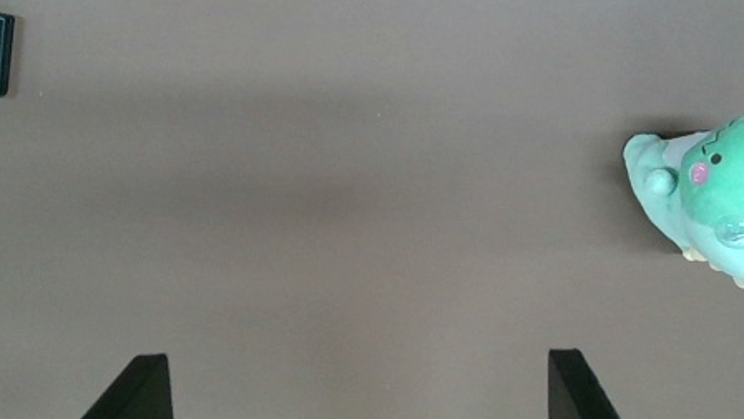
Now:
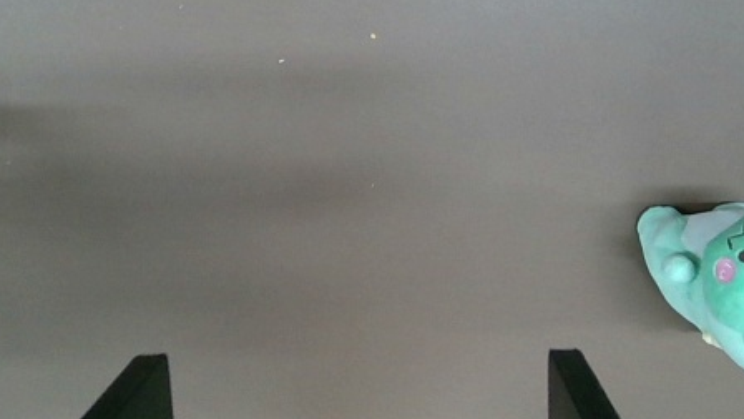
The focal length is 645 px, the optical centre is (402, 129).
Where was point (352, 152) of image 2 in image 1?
[360, 83]
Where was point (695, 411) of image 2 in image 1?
[676, 329]
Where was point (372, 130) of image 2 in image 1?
[379, 62]
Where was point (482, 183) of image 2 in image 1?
[480, 112]
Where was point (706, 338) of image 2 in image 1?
[686, 254]
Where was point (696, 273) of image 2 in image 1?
[675, 185]
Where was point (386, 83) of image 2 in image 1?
[391, 19]
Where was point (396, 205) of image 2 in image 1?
[400, 133]
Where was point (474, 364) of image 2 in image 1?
[472, 284]
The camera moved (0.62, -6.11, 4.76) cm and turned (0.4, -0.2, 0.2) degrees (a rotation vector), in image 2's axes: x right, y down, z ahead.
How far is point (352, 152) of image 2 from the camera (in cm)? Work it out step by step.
In image 1: (360, 83)
Lens distortion: small
Without the rotation = (360, 83) rotated by (-0.4, 0.2, -0.2) degrees = (362, 88)
Disparity in y = 88 - 152 = -64 px
Pixels from centre = 88 - 129 = -41 px
Depth = (focal length * move down - pixels from centre * move ahead) / disparity = (645 * (-6.11) - (-41) * 4.76) / (-64) = (-3940.95 - (-195.16)) / (-64) = -3745.79 / (-64) = 58.5 cm
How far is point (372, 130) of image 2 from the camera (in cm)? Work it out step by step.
In image 1: (379, 62)
Lens distortion: small
Without the rotation = (379, 62) rotated by (-0.4, 0.2, -0.2) degrees = (381, 67)
Disparity in y = 67 - 130 = -63 px
Pixels from centre = 67 - 129 = -62 px
Depth = (focal length * move down - pixels from centre * move ahead) / disparity = (645 * (-6.11) - (-62) * 4.76) / (-63) = (-3940.95 - (-295.12)) / (-63) = -3645.83 / (-63) = 57.9 cm
